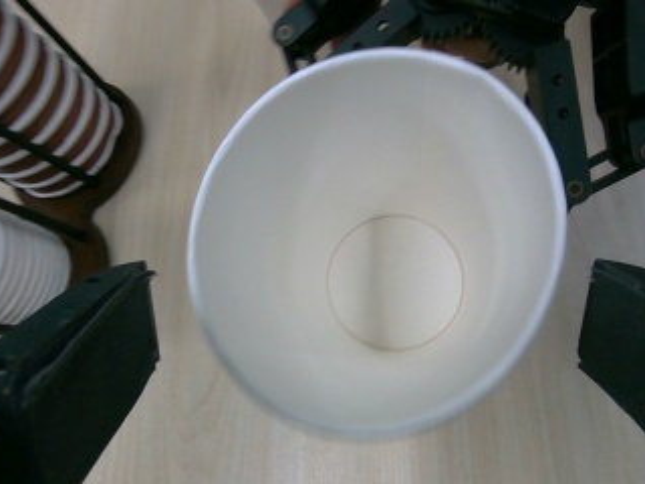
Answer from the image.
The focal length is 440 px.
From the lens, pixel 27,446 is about 6 cm away.
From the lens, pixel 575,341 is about 20 cm away.
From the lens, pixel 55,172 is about 28 cm away.
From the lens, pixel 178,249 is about 28 cm away.
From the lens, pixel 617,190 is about 22 cm away.
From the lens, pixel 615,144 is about 13 cm away.
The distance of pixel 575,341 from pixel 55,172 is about 31 cm.
